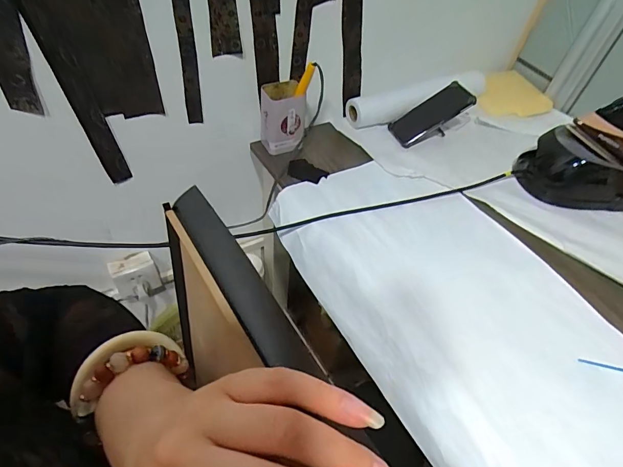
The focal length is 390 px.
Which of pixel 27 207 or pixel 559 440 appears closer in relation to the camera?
pixel 559 440

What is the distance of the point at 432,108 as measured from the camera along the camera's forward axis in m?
0.850

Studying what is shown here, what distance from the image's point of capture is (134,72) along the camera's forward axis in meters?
0.637

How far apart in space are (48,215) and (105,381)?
63.1 centimetres

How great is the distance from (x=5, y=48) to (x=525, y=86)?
3.314 feet

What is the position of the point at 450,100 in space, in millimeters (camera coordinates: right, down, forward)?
(298, -285, 844)

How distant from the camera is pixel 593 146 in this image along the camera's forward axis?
69.9cm

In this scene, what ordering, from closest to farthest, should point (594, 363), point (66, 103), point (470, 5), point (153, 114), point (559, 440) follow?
point (559, 440) → point (594, 363) → point (66, 103) → point (153, 114) → point (470, 5)

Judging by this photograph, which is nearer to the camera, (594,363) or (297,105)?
(594,363)

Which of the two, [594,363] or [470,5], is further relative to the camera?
[470,5]

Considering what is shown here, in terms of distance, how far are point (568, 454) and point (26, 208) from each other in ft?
3.011

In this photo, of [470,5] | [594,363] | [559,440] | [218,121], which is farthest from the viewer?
[470,5]

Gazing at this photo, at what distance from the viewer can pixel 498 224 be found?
2.255 ft

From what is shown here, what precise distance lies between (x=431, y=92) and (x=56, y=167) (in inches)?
28.80

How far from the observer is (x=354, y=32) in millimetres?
723

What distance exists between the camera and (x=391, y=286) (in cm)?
58.7

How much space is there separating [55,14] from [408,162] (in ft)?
2.069

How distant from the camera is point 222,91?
72.4cm

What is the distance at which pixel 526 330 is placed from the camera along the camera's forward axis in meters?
0.550

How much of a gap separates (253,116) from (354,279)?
0.380 metres

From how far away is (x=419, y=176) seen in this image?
2.439ft

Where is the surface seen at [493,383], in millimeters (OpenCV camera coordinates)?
(235, 194, 509)

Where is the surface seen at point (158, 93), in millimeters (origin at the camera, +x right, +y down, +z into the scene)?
(-267, -244, 688)
